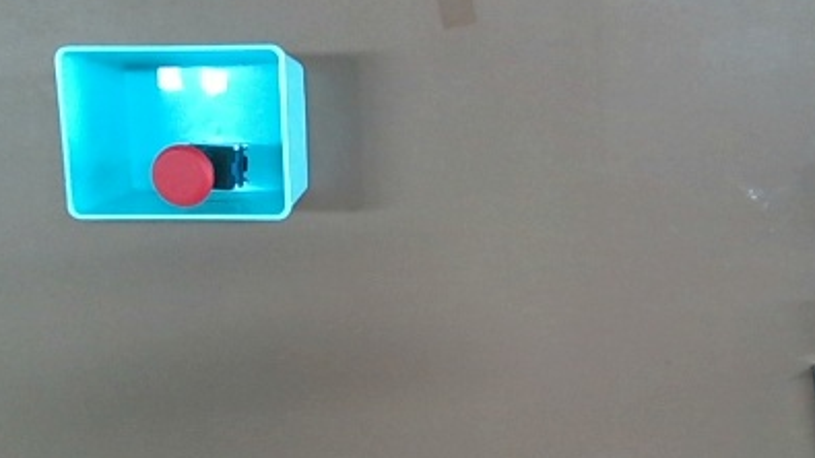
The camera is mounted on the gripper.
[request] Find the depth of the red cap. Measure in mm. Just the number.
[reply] 494
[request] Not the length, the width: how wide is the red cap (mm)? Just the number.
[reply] 37
